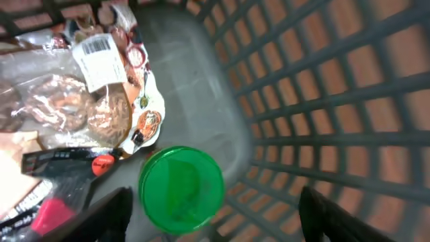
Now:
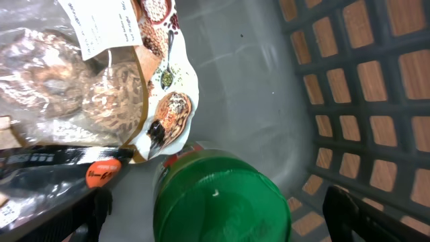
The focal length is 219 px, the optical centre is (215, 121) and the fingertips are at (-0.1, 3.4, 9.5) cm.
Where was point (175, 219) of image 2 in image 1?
[152, 175]
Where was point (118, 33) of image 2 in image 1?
[112, 75]
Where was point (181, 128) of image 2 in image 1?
[154, 131]
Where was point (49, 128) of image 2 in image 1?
[64, 137]
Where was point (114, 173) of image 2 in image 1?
[110, 165]
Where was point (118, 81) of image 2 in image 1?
[113, 104]
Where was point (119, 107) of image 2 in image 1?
[113, 120]
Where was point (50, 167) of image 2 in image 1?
[68, 160]
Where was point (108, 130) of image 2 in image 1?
[105, 137]
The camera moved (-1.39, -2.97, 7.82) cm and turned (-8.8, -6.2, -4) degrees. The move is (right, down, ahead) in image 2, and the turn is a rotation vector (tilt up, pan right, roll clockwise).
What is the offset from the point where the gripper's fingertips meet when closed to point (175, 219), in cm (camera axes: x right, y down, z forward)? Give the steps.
Match in image 1: (152, 175)
Lens distortion: small
Without the rotation = (152, 175) rotated by (8.8, 6.2, 4) degrees = (176, 136)
Parallax in y = 136 - 219 = -83 px
Pixels from centre = 136 - 121 = 15 px
Depth = (focal length × move down - pixels from centre × move ahead) / parallax = (219 × (-2.97) - 15 × 7.82) / (-83) = (-650.43 - 117.3) / (-83) = -767.73 / (-83) = 9.2 cm
Right of the camera = (x - centre x) × depth / focal length = (175 - 215) × 9.2 / 219 = -1.7 cm
Down from the camera = (y - centre y) × depth / focal length = (219 - 121) × 9.2 / 219 = 4.1 cm
From the fingertips = (right, down, depth) - fingertips = (-1.7, 4.1, 9.2) - (-0.1, 3.4, 9.5) = (-1.6, 0.7, -0.3) cm
Between the fingers? yes
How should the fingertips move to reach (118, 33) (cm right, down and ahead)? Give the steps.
Match in image 1: (112, 75)
Lens distortion: small
Without the rotation = (112, 75) rotated by (8.8, 6.2, 4) degrees = (140, 35)
Parallax in x = 140 - 118 = 22 px
Pixels from centre = 140 - 215 = -75 px
Depth = (focal length × move right - pixels from centre × move ahead) / parallax = (219 × (-1.39) - (-75) × 7.82) / 22 = (-304.41 - (-586.5)) / 22 = 282.09 / 22 = 12.8 cm
Right of the camera = (x - centre x) × depth / focal length = (118 - 215) × 12.8 / 219 = -5.7 cm
Down from the camera = (y - centre y) × depth / focal length = (33 - 121) × 12.8 / 219 = -5.1 cm
From the fingertips = (right, down, depth) - fingertips = (-5.7, -5.1, 12.8) - (-0.1, 3.4, 9.5) = (-5.6, -8.5, 3.3) cm
Between the fingers? no
